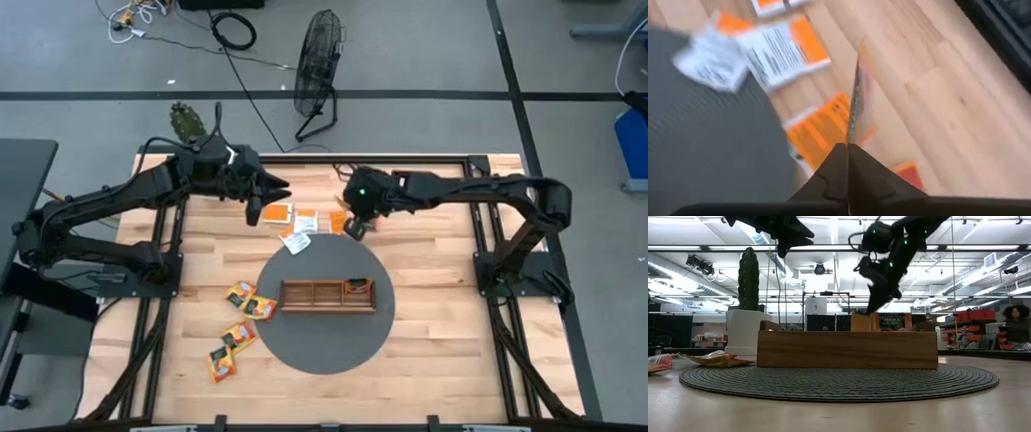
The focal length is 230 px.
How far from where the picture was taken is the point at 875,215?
6.4 centimetres

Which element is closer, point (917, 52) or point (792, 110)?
point (792, 110)

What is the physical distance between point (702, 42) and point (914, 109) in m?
0.224

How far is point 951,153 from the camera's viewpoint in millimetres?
229

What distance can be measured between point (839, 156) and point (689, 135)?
18.8 cm

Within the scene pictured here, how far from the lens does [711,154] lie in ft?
0.680

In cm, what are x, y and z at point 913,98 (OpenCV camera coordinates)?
(7.4, -0.9, 24.1)

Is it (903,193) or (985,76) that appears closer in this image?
(903,193)

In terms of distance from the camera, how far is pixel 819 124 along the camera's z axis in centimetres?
22.1

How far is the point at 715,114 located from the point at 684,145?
0.039 m

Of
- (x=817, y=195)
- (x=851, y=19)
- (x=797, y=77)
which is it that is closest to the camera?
(x=817, y=195)

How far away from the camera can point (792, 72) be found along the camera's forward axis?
0.753 ft

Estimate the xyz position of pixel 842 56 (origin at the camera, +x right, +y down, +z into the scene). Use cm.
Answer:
(0.3, -5.4, 24.6)

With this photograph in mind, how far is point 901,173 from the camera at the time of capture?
0.714 feet

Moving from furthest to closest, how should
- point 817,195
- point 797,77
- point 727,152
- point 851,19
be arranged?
point 851,19 → point 797,77 → point 727,152 → point 817,195

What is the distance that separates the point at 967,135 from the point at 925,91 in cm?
5.8

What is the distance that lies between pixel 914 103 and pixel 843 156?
169mm

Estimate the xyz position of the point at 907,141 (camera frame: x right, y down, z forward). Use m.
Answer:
(0.066, 0.032, 0.229)

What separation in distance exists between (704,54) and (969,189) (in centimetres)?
28.7

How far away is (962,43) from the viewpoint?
0.261m

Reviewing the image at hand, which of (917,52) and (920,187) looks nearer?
(920,187)

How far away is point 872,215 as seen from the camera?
0.066m

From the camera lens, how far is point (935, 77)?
24.8cm
